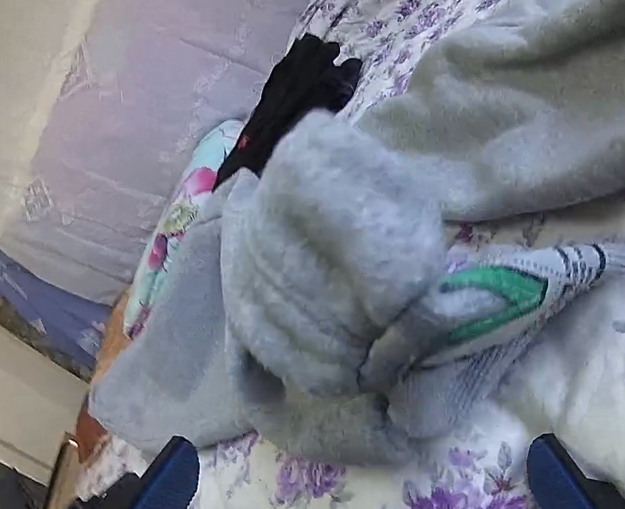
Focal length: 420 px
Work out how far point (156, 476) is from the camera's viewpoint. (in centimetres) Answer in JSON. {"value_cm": 8}
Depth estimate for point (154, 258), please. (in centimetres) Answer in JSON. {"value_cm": 80}
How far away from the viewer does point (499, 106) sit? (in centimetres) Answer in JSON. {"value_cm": 15}
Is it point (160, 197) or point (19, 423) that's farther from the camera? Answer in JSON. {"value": "point (19, 423)"}
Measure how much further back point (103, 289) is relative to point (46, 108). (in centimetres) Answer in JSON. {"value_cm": 39}
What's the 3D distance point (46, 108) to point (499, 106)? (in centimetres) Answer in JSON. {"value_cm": 128}
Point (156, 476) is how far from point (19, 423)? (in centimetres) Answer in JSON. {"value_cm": 208}
